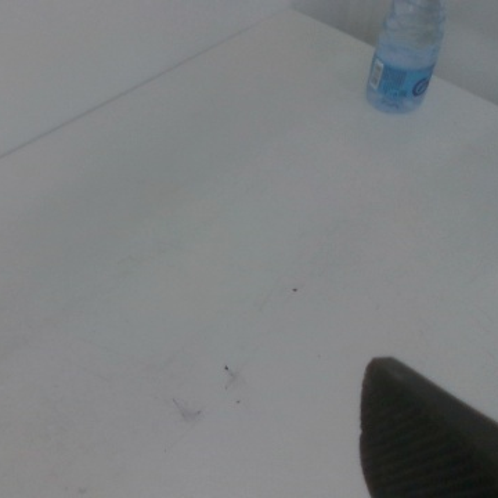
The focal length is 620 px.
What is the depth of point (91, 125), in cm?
72.1
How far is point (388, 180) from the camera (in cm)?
63.0
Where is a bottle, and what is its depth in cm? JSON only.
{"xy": [404, 62], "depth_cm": 64.5}
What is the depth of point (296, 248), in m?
0.58
